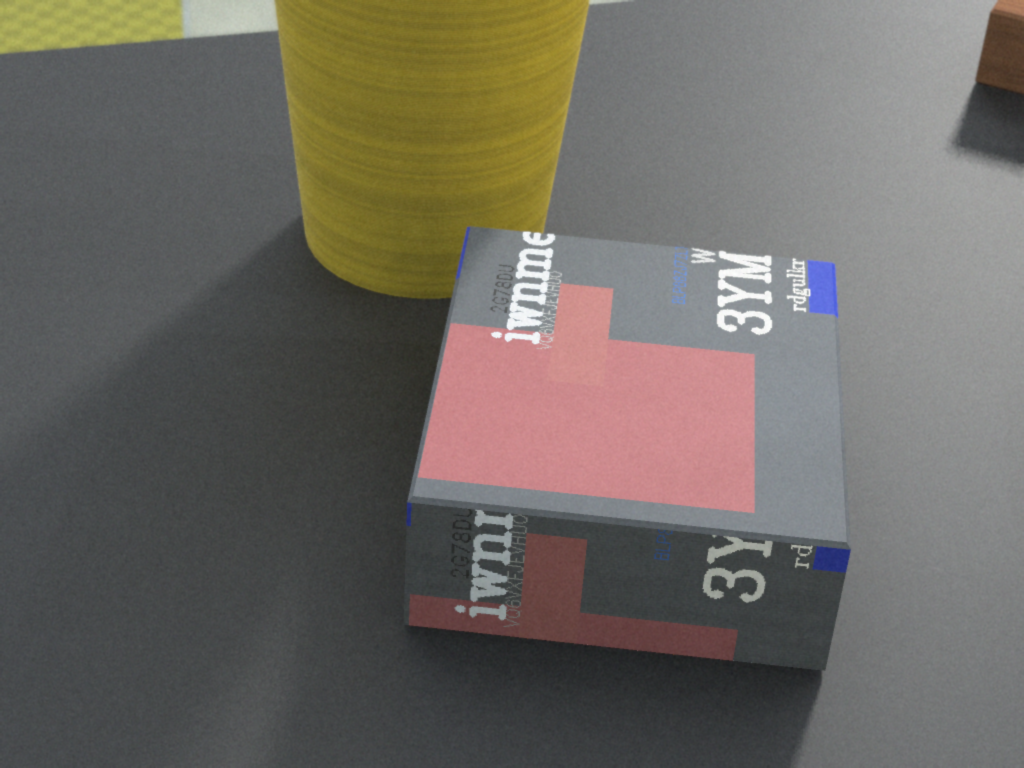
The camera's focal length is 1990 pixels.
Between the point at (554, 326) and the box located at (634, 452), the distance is 0.038 m.
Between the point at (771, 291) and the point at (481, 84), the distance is 0.069 m.
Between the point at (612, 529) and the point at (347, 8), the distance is 0.118 m.
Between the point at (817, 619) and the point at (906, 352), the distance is 0.100 m.
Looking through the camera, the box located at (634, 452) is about 0.337 m away.
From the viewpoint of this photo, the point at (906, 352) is 0.414 m away.
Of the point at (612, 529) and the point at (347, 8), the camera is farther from the point at (347, 8).
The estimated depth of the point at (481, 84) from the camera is 0.385 m.
